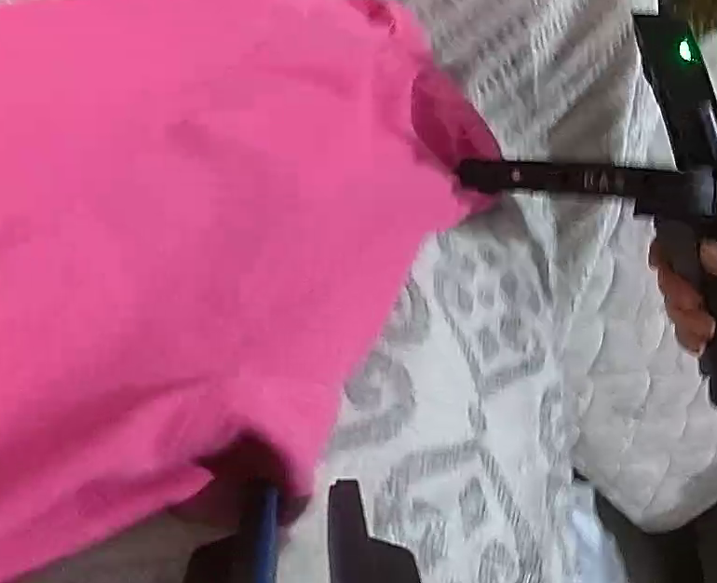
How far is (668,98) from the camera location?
0.257 meters

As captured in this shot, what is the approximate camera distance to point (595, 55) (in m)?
0.348

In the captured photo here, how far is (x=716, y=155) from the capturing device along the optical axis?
248 millimetres

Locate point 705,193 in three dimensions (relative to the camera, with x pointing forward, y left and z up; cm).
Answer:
(24.3, -17.1, 5.3)

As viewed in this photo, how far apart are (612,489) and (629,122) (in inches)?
30.46

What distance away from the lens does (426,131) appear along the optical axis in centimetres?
31.9

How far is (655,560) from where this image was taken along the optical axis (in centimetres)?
100.7

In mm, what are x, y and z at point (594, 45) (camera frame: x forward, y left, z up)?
(344, -163, 171)

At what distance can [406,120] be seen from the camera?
0.313m

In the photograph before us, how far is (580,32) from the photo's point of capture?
0.341m

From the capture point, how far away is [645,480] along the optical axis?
896 mm

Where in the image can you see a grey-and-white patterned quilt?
[477,362]

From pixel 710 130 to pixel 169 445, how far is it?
288 mm
